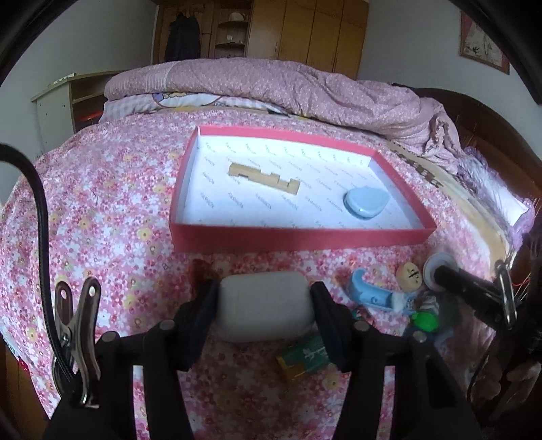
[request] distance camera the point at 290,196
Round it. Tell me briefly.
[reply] Somewhere near 21 cm.
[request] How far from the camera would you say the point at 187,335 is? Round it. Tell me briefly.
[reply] 7 cm.
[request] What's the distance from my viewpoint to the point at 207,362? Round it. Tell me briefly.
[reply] I'd say 11 cm.
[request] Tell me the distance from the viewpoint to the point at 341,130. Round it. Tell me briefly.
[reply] Close to 54 cm.
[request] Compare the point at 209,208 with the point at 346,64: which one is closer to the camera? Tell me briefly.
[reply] The point at 209,208, it seems.
